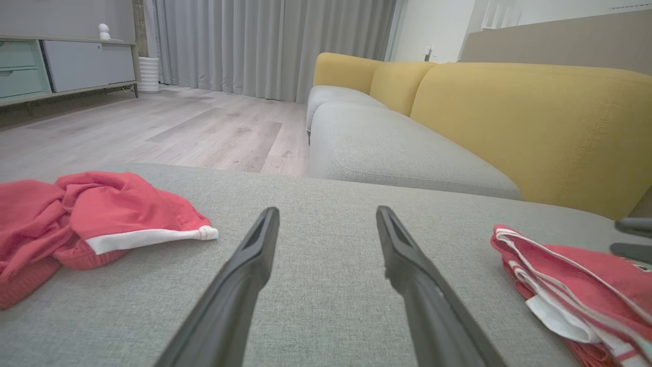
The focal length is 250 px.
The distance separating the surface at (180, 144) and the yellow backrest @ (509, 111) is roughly 1.6 metres.
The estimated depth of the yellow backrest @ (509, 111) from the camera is 0.8 metres.
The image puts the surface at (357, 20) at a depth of 3.1 metres.
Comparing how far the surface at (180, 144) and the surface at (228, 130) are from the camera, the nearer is the surface at (180, 144).
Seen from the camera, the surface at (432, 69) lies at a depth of 1.4 metres.
